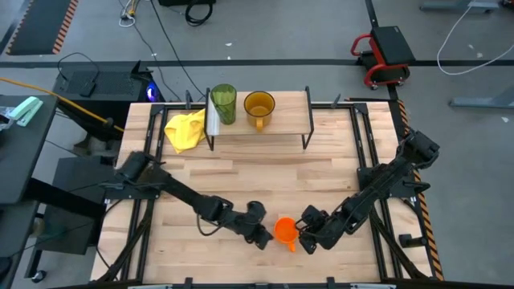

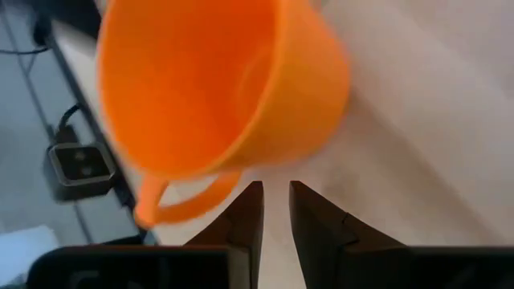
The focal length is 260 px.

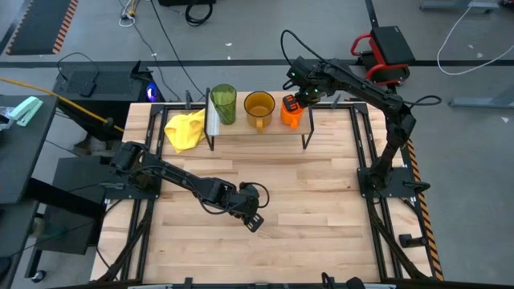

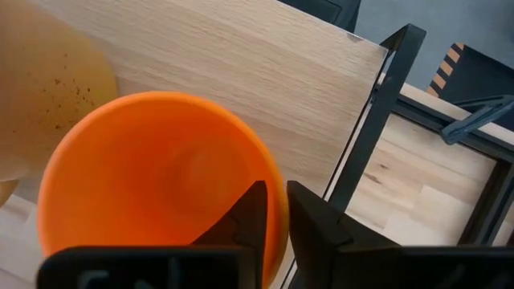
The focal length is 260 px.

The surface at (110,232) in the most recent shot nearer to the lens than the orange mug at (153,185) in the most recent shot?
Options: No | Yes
Yes
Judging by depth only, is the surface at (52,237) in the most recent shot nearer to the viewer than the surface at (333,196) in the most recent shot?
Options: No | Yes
Yes
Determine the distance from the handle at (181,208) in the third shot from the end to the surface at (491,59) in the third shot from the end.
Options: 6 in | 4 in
6 in
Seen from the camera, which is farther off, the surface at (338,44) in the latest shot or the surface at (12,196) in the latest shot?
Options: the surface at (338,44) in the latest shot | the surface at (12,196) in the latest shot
the surface at (12,196) in the latest shot
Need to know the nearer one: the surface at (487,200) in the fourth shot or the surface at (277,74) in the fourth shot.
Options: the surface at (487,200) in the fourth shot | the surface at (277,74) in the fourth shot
the surface at (277,74) in the fourth shot
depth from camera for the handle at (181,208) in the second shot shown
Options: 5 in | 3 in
5 in
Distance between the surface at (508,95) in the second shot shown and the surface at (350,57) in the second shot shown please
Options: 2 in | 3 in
3 in
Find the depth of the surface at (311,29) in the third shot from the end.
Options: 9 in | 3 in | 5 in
3 in
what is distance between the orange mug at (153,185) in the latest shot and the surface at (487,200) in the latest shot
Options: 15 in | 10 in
15 in
